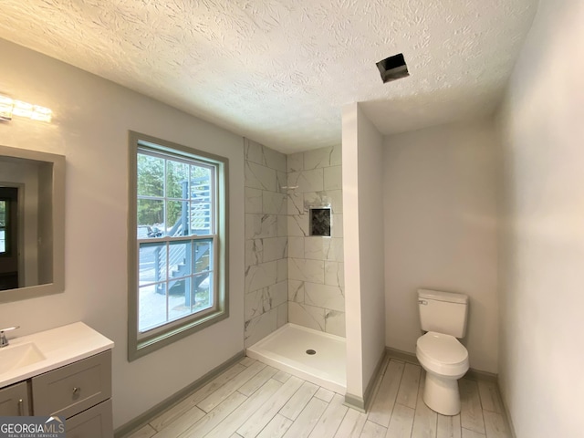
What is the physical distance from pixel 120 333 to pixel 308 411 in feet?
4.96

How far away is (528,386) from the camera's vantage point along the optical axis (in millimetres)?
1321

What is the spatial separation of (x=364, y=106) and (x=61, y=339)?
8.20 ft

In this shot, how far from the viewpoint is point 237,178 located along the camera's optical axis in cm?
259

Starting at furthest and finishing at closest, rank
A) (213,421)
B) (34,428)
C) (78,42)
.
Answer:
1. (213,421)
2. (78,42)
3. (34,428)

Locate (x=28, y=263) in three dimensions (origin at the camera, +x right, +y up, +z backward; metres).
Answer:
(-1.45, -0.24, -1.31)

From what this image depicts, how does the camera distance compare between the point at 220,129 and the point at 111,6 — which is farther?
the point at 220,129

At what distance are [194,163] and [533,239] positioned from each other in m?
2.50

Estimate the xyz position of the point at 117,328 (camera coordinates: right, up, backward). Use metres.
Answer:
(-1.19, -0.75, -1.62)

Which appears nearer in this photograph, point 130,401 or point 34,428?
point 34,428

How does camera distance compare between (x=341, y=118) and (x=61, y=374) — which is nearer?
(x=61, y=374)

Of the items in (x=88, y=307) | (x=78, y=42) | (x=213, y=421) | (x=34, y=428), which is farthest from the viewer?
(x=213, y=421)

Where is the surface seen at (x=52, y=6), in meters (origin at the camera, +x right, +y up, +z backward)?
(-1.04, 0.92, -1.04)

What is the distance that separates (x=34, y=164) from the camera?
1.33m

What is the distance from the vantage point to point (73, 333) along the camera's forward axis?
4.32 feet

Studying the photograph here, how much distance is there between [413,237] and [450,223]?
14.1 inches

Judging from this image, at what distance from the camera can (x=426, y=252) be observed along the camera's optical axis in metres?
2.45

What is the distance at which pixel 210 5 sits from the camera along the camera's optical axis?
1031 millimetres

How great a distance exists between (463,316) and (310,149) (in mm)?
2436

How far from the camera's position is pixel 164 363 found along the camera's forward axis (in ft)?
6.19

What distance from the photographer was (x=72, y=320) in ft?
4.68

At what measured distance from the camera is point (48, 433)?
3.32 feet

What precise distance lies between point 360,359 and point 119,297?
6.03 feet
